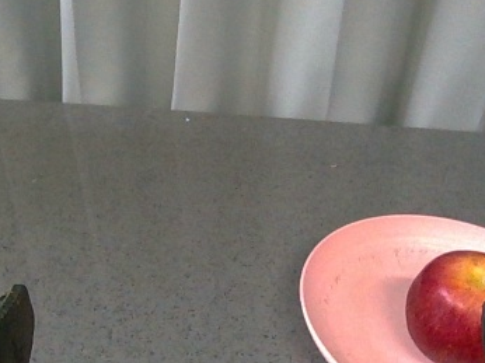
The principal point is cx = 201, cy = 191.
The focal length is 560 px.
What move, in millimeters along the camera axes (x right, y down, z forward), would bring the gripper's fingertips exactly to the apple?
Answer:
[152, 44, 259]
